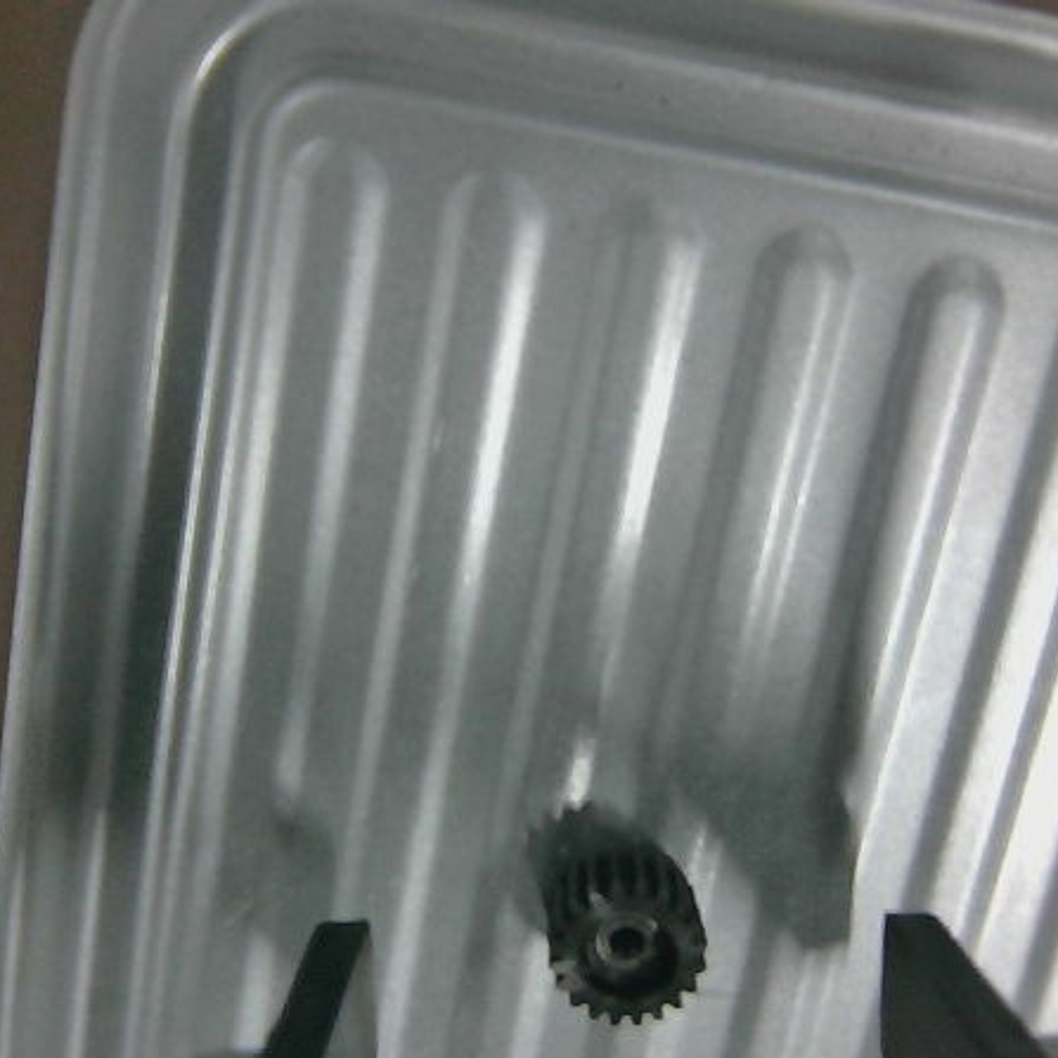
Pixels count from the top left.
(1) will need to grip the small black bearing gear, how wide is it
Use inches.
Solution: 0.8 inches
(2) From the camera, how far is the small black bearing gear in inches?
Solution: 5.8 inches
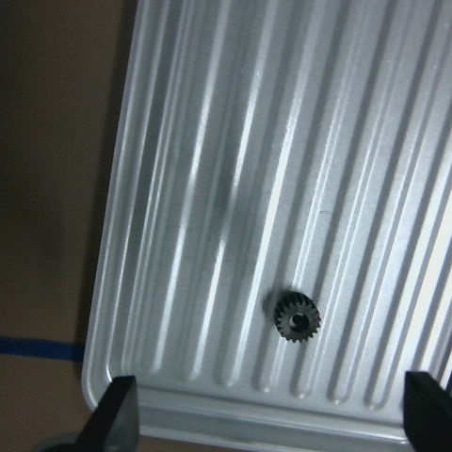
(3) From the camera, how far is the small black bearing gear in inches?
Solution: 8.3 inches
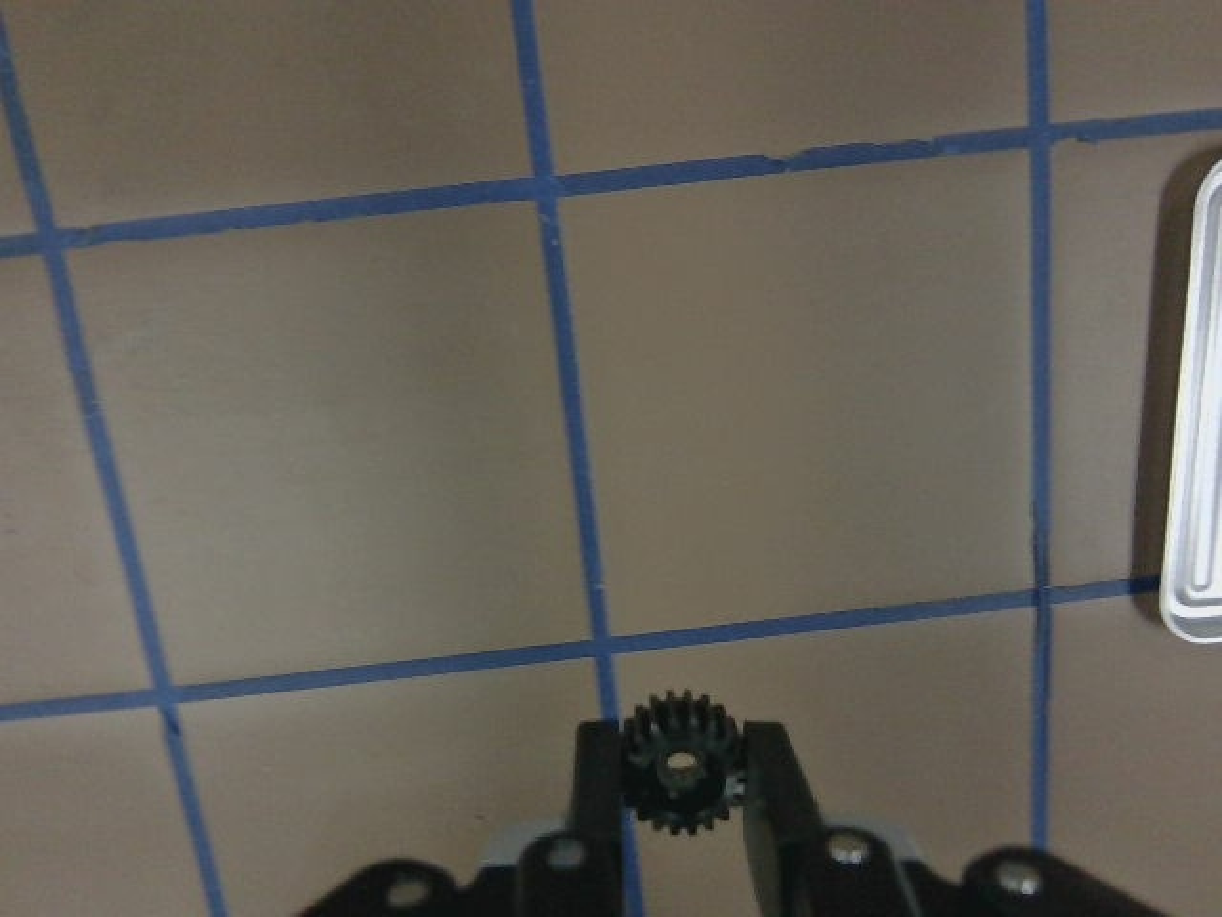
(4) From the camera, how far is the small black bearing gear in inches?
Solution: 5.8 inches
